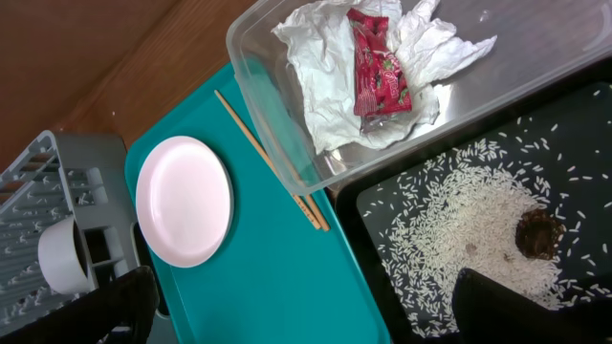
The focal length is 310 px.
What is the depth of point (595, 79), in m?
0.26
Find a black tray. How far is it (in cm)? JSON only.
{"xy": [596, 75], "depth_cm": 25.5}
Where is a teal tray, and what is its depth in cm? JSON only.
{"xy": [277, 290], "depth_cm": 39.1}
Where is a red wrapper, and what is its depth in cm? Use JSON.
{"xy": [381, 84], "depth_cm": 29.2}
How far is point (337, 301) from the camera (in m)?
0.36
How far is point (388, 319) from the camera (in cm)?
32.5
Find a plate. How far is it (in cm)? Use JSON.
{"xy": [184, 187], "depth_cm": 45.7}
